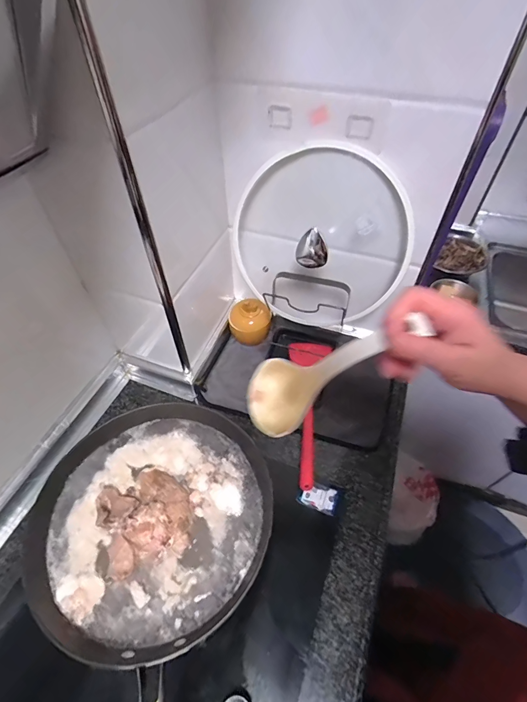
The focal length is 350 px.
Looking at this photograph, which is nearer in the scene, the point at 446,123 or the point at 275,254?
the point at 446,123

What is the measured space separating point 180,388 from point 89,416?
18.0cm

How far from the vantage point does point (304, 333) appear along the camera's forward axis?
0.83 meters

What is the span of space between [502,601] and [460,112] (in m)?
1.59

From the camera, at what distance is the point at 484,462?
1.31 metres

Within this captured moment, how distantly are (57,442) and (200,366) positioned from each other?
0.30 meters

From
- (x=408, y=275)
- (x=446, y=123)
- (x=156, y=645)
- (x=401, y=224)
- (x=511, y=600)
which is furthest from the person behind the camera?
(x=511, y=600)

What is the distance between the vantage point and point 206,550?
44.8 centimetres

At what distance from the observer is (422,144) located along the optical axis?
19.18 inches

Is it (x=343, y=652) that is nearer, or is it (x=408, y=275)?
(x=343, y=652)

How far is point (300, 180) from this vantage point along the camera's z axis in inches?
26.10

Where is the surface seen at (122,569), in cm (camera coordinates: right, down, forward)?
(-17.1, 26.5, 42.6)

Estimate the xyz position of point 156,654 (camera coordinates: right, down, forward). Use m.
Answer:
(-0.111, 0.316, 0.366)

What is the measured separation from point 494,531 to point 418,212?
4.445ft

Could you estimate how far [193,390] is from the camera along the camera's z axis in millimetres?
729

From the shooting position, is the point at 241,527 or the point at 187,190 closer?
the point at 241,527

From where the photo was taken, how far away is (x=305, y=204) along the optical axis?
2.269 feet

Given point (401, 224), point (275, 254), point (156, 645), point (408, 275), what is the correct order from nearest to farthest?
point (156, 645)
point (401, 224)
point (408, 275)
point (275, 254)

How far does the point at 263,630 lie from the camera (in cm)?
48.8

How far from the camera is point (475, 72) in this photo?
45.8 centimetres

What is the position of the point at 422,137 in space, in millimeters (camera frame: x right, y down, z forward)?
(217, -292, 480)

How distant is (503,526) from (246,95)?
161.3cm

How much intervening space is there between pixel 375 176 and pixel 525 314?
0.97 metres
